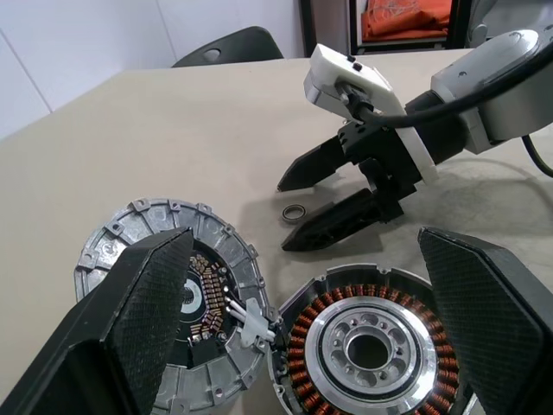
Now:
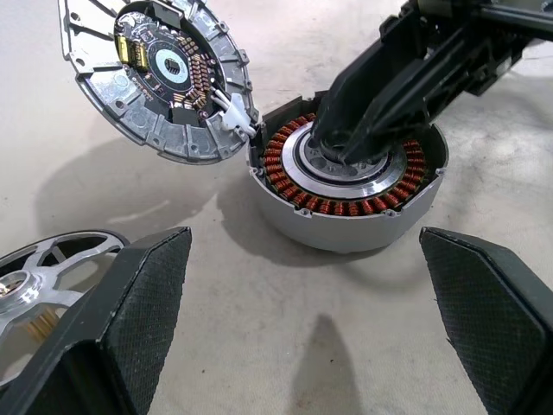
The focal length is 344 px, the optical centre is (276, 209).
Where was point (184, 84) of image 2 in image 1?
[199, 309]
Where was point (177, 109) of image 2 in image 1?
[196, 346]
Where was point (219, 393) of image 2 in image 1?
out of view
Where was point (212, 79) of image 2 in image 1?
[226, 288]
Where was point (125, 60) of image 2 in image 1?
hidden
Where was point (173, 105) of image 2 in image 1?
[191, 341]
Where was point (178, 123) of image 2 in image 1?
[199, 364]
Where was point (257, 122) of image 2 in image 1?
[275, 321]
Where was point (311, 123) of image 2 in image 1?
[328, 302]
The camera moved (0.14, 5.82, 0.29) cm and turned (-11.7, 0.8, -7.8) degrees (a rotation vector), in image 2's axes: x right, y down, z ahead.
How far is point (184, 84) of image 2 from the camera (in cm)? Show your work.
Same point in image 1: (199, 309)
Lens distortion: small
With the camera's turn undone = (199, 309) rotated by (11.7, -0.8, 7.8) degrees = (189, 225)
Shift in y = 225 - 84 = 141 px
Pixels from centre = 225 - 209 = 16 px
Depth = (focal length · move down - pixels from centre · move ahead) / shift = (344 · 5.82 - 16 · 0.29) / 141 = (2002.08 - 4.64) / 141 = 1997.44 / 141 = 14.2 cm
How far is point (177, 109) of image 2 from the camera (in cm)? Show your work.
Same point in image 1: (196, 346)
Lens distortion: small
With the camera's turn undone = (196, 346) rotated by (11.7, -0.8, 7.8) degrees = (183, 259)
Shift in y = 259 - 109 = 150 px
Pixels from centre = 259 - 209 = 50 px
Depth = (focal length · move down - pixels from centre · move ahead) / shift = (344 · 5.82 - 50 · 0.29) / 150 = (2002.08 - 14.5) / 150 = 1987.58 / 150 = 13.3 cm
